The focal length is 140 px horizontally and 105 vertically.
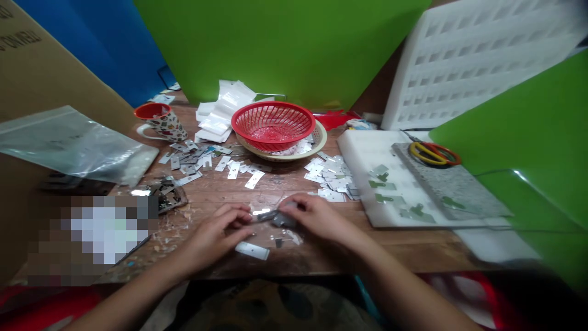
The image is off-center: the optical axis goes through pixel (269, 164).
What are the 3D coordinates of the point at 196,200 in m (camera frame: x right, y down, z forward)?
(-0.172, 0.112, 0.339)

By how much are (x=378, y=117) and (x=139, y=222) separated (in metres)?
0.834

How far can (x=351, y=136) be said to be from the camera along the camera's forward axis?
0.428 m

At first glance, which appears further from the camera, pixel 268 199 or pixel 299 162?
pixel 299 162

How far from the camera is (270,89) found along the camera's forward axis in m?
0.484

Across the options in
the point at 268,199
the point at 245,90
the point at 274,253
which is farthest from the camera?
the point at 245,90

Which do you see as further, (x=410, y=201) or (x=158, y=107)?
(x=158, y=107)

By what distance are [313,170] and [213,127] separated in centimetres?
34.4

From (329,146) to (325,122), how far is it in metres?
0.142

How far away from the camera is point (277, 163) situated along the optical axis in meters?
0.412

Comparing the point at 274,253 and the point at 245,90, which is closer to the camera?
the point at 274,253

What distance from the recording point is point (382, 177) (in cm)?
33.4

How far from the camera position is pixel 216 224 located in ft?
0.707

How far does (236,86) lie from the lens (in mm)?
452

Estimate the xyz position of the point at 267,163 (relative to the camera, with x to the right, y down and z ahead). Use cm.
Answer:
(-0.7, -0.4, 41.2)

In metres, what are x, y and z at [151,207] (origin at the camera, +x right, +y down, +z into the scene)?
(-0.243, 0.118, 0.297)

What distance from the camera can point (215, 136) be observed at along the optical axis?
17.13 inches

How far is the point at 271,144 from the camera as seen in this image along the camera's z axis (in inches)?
11.99

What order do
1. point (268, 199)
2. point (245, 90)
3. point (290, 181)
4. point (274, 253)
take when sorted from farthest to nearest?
point (245, 90) → point (290, 181) → point (268, 199) → point (274, 253)

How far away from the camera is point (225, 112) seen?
1.474ft

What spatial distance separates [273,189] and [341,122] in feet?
1.437

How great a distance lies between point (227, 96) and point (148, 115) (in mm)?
225

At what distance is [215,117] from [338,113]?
1.476 ft
